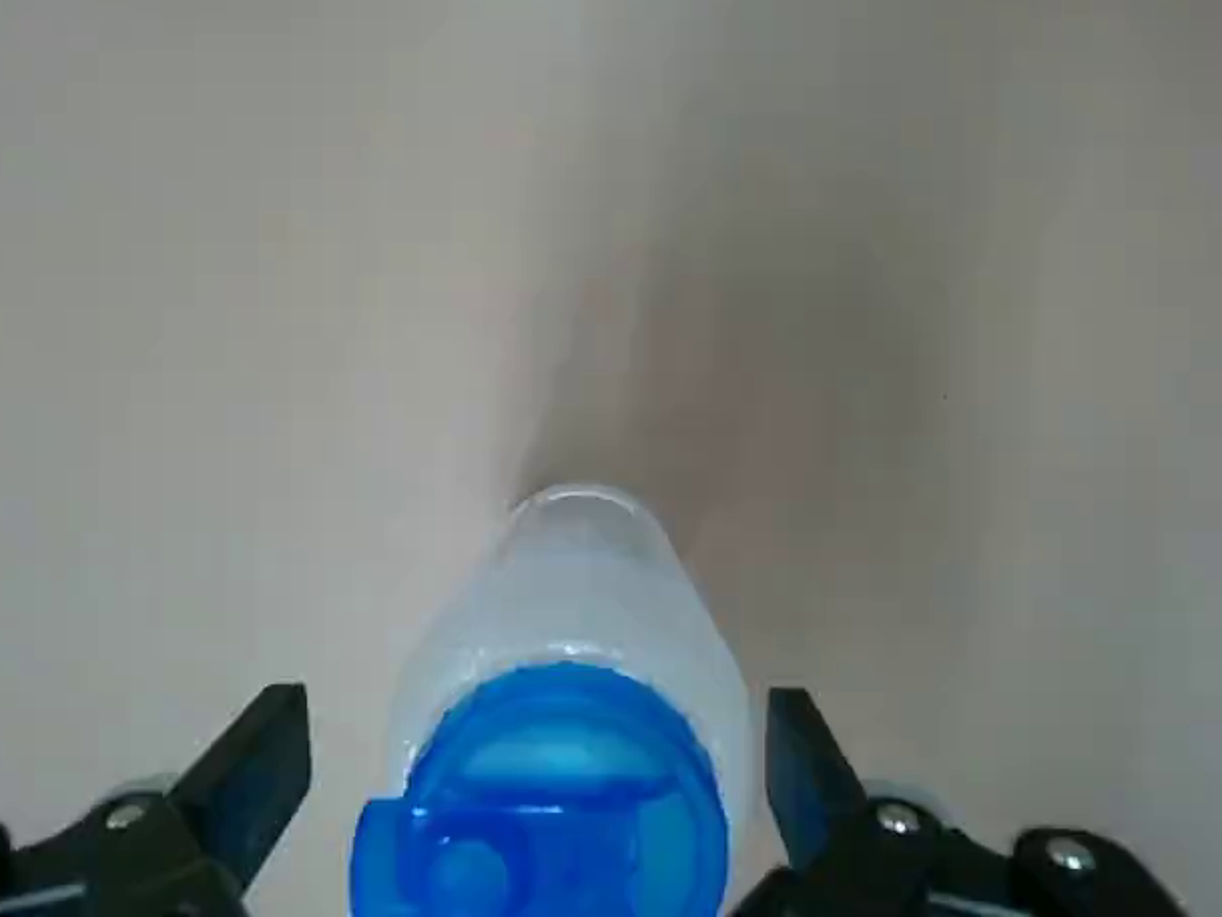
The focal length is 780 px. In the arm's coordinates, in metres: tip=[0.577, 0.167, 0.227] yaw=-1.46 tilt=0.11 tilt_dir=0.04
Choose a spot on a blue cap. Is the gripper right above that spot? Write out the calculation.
Blue cap: pixel (542, 799)
Where the gripper would land: (542, 698)
Error right in the picture ≈ 0.002 m
Error up in the picture ≈ -0.010 m
Picture right, in the arm's axes = (cos(yaw), sin(yaw)) = (cos(-1.46), sin(-1.46)) = (0.111, -0.994)
Picture up, in the arm's axes = (-sin(yaw), cos(yaw)) = (0.994, 0.111)
Move = error right · picture right + error up · picture up = 0.002 · (0.111, -0.994) + (-0.010) · (0.994, 0.111) = (-0.010, -0.003) m
Goal = tip + move = (0.577, 0.167) + (-0.010, -0.003) = (0.567, 0.164) m
Distance to move = √((-0.010)² + (-0.003)²) = 0.010 m
Lined up (within 0.02 m)? 0.010 < 0.02, so yes
